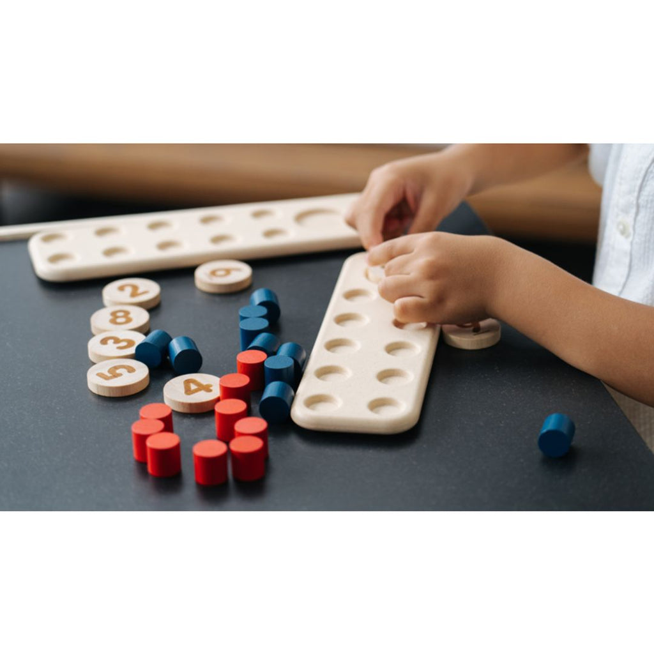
1. distance from camera to the wooden number disc near (x=117, y=377)?
Approximately 88.3 centimeters.
2. Which is the far one, the spot at (x=168, y=271) or the blue cylinder on board near (x=555, y=435)?
The spot at (x=168, y=271).
3. Work out how far the spot at (x=27, y=263) is from the camera's viewpoint.
Approximately 105.5 centimeters.
4. If you stretched a string from the wooden number disc near (x=117, y=377) straight to the blue cylinder on board near (x=555, y=435), how long would it be?
Approximately 27.4 centimeters.
5. how far between the spot at (x=27, y=263) and the spot at (x=472, y=245)
Approximately 34.7 centimeters.
6. please estimate depth for the spot at (x=472, y=245)
Approximately 91.8 centimeters.
